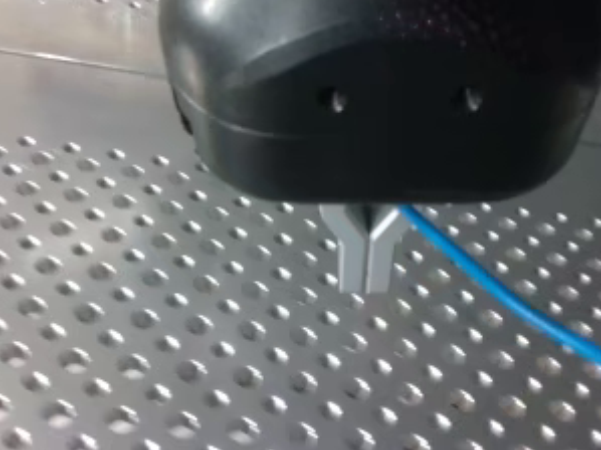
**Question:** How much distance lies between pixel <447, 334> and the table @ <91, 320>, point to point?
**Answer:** It's about 13.8 cm.

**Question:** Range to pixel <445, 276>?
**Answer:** 26.9 cm.

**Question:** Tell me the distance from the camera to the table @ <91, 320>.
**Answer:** Maybe 22.7 cm.

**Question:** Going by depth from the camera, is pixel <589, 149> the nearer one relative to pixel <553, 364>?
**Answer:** no

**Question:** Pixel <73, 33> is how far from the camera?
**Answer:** Pixel <73, 33> sits about 35.6 cm away.

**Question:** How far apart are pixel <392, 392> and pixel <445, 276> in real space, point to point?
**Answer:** Estimated: 6.7 cm.

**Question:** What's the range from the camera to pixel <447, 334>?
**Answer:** The camera is 24.6 cm from pixel <447, 334>.

